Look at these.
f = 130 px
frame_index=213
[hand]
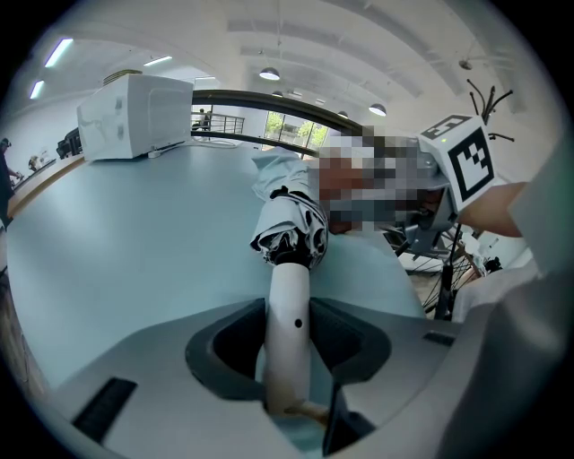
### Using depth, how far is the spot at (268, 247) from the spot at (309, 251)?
It's about 34 millimetres.

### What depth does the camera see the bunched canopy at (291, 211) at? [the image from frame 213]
Roughly 112 millimetres.

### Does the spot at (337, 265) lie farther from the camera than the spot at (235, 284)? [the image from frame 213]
yes

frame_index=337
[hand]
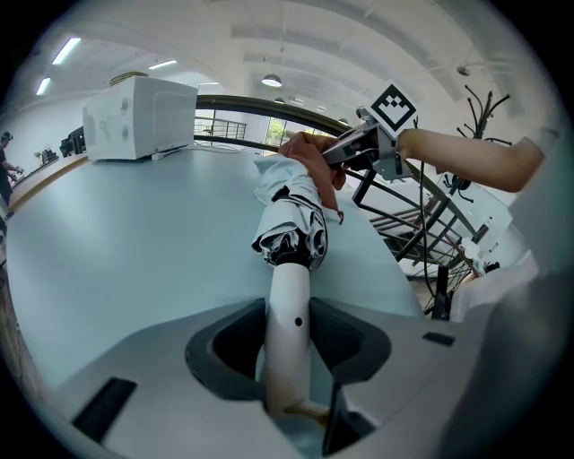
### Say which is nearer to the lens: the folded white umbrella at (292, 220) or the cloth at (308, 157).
The folded white umbrella is closer.

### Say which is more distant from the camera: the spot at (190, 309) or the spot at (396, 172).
The spot at (396, 172), it's more distant.

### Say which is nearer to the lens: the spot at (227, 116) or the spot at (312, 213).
The nearer one is the spot at (312, 213).

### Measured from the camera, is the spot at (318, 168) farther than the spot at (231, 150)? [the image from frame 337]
no

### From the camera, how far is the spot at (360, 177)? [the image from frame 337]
Around 766 millimetres.

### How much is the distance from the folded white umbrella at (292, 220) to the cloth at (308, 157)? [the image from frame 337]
Around 165 millimetres, point to point.

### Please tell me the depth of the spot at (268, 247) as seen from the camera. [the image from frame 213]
Roughly 111 millimetres.

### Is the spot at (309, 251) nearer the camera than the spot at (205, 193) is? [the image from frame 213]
yes

